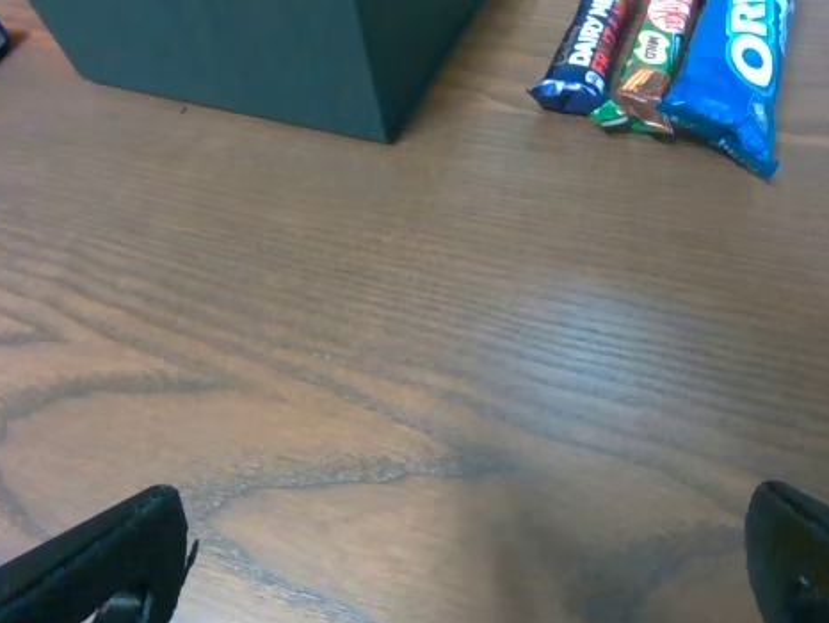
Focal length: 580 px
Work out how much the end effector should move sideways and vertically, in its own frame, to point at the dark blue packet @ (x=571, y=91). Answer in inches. 2.1 in to the right; 2.2 in up
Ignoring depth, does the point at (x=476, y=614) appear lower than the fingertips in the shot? yes
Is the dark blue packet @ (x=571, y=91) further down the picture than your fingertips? no
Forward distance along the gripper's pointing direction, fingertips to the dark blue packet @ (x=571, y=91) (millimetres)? 227 mm
